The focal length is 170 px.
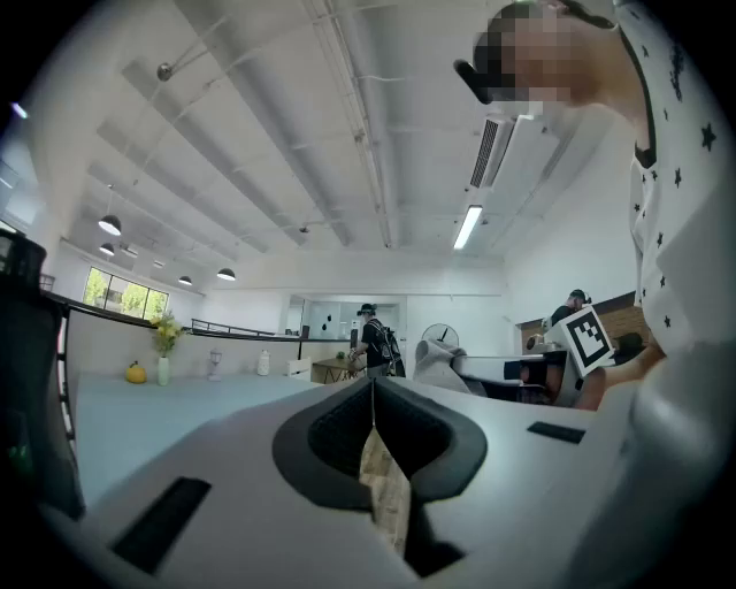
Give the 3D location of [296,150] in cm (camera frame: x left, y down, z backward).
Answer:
(113.5, -219.9, -212.6)

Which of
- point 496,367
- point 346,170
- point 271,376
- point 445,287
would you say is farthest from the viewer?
point 445,287

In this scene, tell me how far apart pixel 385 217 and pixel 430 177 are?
115.1 centimetres

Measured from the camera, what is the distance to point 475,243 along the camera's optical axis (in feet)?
12.021

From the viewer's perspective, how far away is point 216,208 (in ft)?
10.416

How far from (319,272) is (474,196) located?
4.162m

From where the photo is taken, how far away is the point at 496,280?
12.191 feet

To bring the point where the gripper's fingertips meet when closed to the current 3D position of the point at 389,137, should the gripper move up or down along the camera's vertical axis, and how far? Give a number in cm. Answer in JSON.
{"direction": "up", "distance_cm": 209.6}

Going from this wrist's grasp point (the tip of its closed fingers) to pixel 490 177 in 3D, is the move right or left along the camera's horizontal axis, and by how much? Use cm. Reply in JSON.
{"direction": "right", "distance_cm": 137.9}

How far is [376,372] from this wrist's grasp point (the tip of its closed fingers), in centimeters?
207.9

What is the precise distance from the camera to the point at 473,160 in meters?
1.945

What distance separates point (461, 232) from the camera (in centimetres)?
261.3

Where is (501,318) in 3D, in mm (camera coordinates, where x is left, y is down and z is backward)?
(-3149, 636, -3493)

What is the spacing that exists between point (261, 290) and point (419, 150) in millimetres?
5389

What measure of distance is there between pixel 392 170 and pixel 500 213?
2163mm

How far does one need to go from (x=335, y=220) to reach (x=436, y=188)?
2.145 metres

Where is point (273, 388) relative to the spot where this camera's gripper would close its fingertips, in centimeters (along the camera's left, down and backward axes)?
(55.8, 50.3, -73.0)

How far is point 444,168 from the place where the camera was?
7.265 ft

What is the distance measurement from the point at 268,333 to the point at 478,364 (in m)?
5.421

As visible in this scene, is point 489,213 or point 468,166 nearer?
point 468,166

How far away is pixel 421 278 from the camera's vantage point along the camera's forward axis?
4.178m

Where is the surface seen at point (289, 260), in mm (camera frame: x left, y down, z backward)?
(2516, -971, -5113)

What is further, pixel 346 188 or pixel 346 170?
pixel 346 188

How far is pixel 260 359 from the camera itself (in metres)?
1.062

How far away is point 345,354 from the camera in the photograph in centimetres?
298.7

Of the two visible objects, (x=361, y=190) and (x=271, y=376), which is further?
(x=361, y=190)

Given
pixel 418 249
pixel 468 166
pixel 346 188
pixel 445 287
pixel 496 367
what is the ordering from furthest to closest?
pixel 418 249 → pixel 445 287 → pixel 346 188 → pixel 468 166 → pixel 496 367
